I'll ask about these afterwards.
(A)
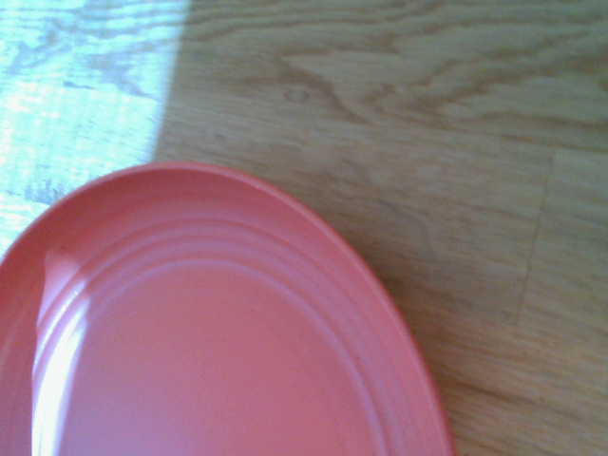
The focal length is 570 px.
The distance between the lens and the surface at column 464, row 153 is 19 centimeters.
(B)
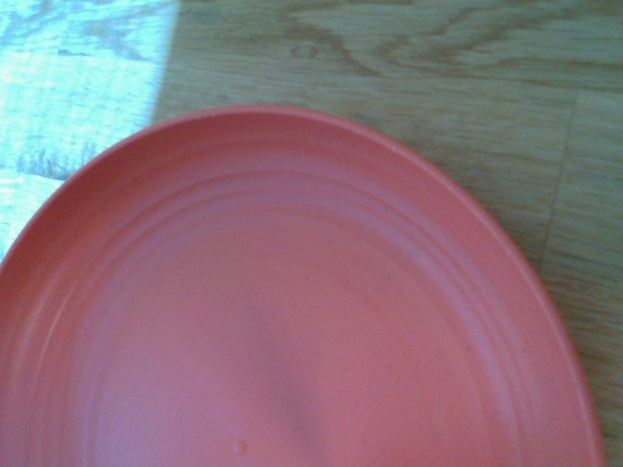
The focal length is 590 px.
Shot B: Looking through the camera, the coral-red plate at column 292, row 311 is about 19 centimeters away.
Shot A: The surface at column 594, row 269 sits 17 centimeters from the camera.
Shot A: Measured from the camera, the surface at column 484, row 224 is 18 centimeters away.
